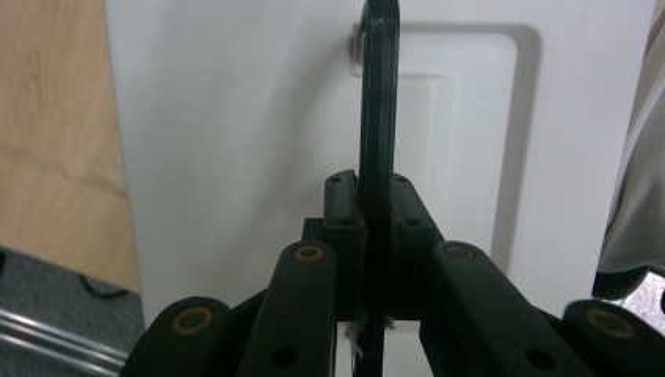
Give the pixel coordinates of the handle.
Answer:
[380, 102]

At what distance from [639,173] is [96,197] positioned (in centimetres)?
49.2

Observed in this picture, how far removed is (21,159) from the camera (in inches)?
11.08

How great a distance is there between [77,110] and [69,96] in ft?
0.040

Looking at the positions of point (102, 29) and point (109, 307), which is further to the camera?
point (109, 307)

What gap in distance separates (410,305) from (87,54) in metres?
0.318

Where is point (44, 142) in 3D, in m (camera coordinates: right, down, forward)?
(-0.239, -0.039, 0.280)

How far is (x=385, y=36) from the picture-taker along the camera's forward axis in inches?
3.04

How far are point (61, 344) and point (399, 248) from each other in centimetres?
139.3

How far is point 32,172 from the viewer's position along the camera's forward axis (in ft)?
0.930

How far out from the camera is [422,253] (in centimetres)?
7.9

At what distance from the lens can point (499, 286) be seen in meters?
0.063

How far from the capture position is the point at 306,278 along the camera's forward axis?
2.63 inches

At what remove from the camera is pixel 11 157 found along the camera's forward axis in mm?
281

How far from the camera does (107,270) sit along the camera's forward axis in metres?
0.300

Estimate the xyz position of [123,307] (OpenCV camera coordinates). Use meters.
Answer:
(-0.650, 0.366, 1.048)

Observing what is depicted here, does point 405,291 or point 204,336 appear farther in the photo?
point 405,291

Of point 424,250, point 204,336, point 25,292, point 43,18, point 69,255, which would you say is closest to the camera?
point 204,336

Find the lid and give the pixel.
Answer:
[236, 118]
